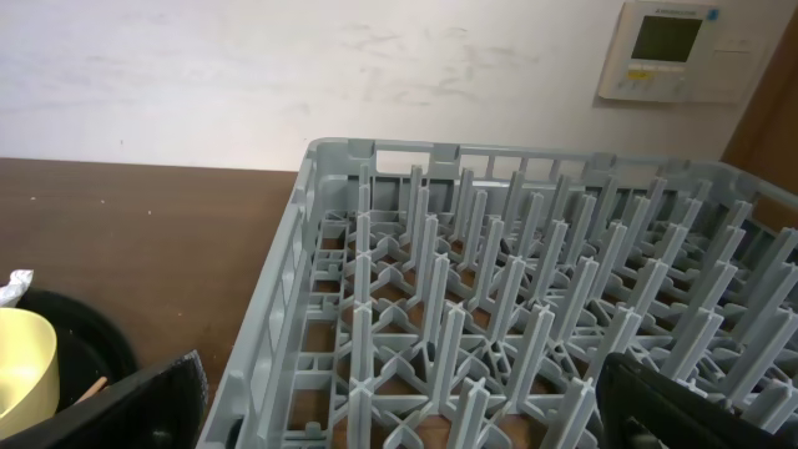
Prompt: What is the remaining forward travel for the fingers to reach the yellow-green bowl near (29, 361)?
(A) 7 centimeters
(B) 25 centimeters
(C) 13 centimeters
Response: C

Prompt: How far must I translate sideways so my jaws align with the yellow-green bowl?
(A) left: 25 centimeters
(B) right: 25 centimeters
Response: A

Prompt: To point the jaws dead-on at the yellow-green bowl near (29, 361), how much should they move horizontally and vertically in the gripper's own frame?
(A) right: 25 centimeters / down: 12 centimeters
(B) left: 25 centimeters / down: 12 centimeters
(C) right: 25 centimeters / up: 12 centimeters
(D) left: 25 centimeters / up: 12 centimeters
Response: B

